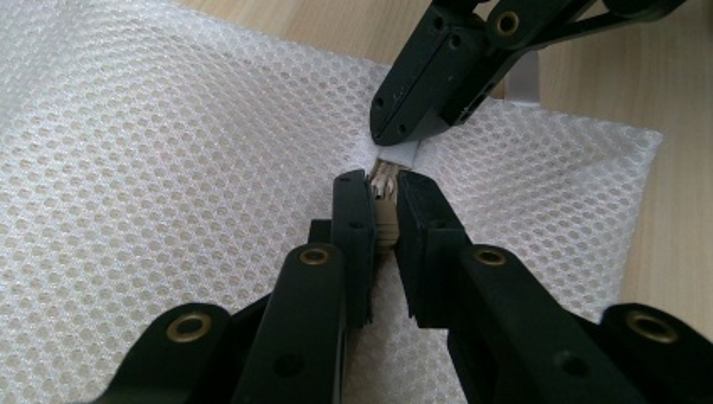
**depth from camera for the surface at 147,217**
10.7cm

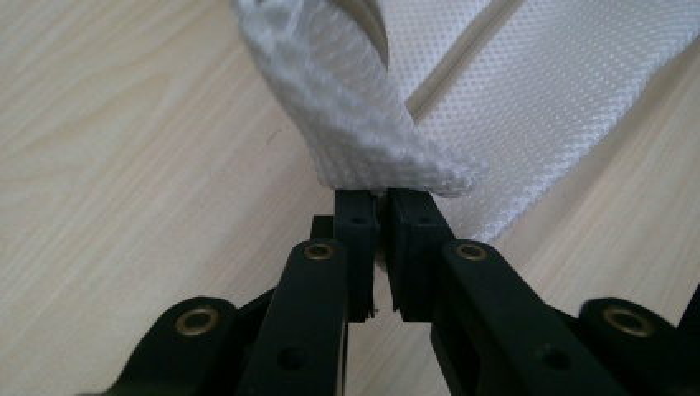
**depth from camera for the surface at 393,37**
16.9cm

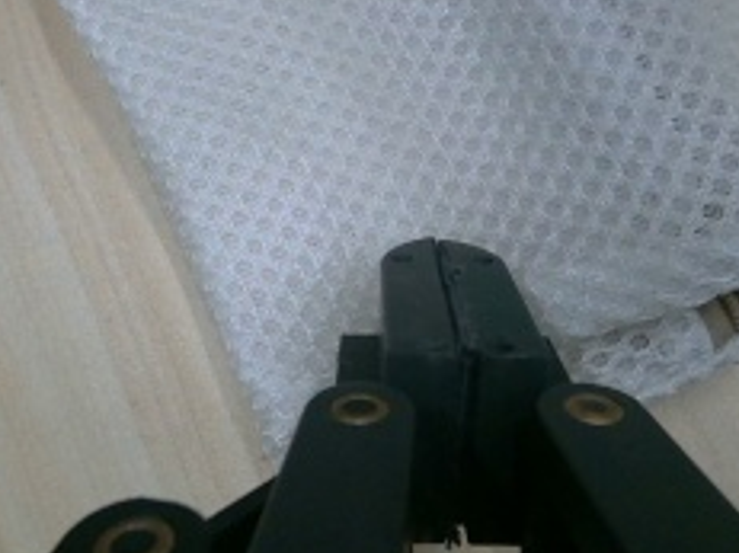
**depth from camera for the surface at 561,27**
11.8cm

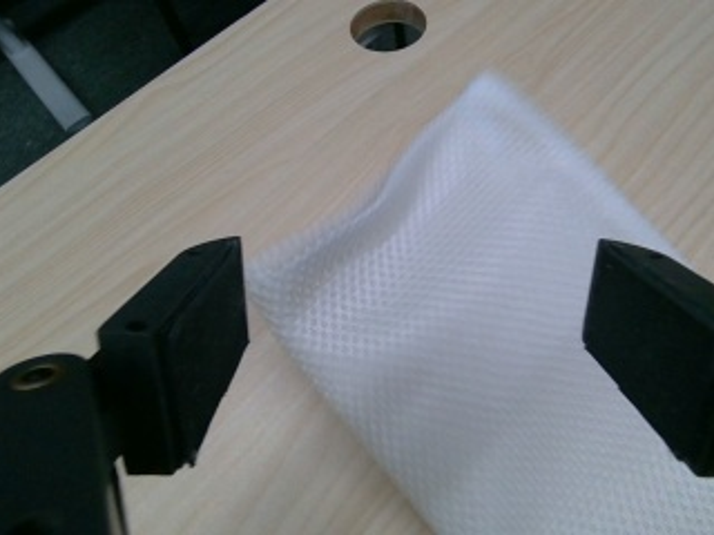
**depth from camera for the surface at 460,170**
25.9cm

